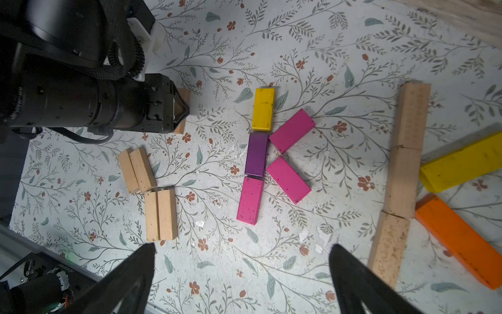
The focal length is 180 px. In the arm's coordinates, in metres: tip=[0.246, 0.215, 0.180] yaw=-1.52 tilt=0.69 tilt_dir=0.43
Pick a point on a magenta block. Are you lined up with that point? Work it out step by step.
Magenta block: at (250, 199)
Where the gripper would land if lowered vertically: (278, 211)
Gap right in the image ≈ -0.037 m
Gap up in the image ≈ 0.016 m
Image right, in the arm's axes = (cos(yaw), sin(yaw)) = (cos(-1.52), sin(-1.52)) = (0.051, -0.999)
Image up, in the arm's axes = (-sin(yaw), cos(yaw)) = (0.999, 0.051)
Move = gap right × image right + gap up × image up = -0.037 × (0.051, -0.999) + 0.016 × (0.999, 0.051) = (0.014, 0.038) m
New position = tip + move = (0.246, 0.215) + (0.014, 0.038) = (0.260, 0.253) m
Distance to move = √(0.014² + 0.038²) = 0.040 m
Lined up (within 0.02 m)? 0.040 ≥ 0.02, so no
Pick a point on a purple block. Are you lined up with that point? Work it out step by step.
Purple block: at (256, 153)
Where the gripper would land if lowered vertically: (278, 211)
Gap right in the image ≈ -0.028 m
Gap up in the image ≈ 0.079 m
Image right, in the arm's axes = (cos(yaw), sin(yaw)) = (cos(-1.52), sin(-1.52)) = (0.051, -0.999)
Image up, in the arm's axes = (-sin(yaw), cos(yaw)) = (0.999, 0.051)
Move = gap right × image right + gap up × image up = -0.028 × (0.051, -0.999) + 0.079 × (0.999, 0.051) = (0.077, 0.032) m
New position = tip + move = (0.246, 0.215) + (0.077, 0.032) = (0.323, 0.247) m
Distance to move = √(0.077² + 0.032²) = 0.083 m
Lined up (within 0.02 m)? 0.083 ≥ 0.02, so no
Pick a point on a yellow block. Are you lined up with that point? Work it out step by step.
Yellow block: at (263, 108)
Where the gripper would land if lowered vertically: (278, 211)
Gap right in the image ≈ -0.017 m
Gap up in the image ≈ 0.141 m
Image right, in the arm's axes = (cos(yaw), sin(yaw)) = (cos(-1.52), sin(-1.52)) = (0.051, -0.999)
Image up, in the arm's axes = (-sin(yaw), cos(yaw)) = (0.999, 0.051)
Move = gap right × image right + gap up × image up = -0.017 × (0.051, -0.999) + 0.141 × (0.999, 0.051) = (0.140, 0.024) m
New position = tip + move = (0.246, 0.215) + (0.140, 0.024) = (0.386, 0.239) m
Distance to move = √(0.140² + 0.024²) = 0.142 m
Lined up (within 0.02 m)? 0.142 ≥ 0.02, so no
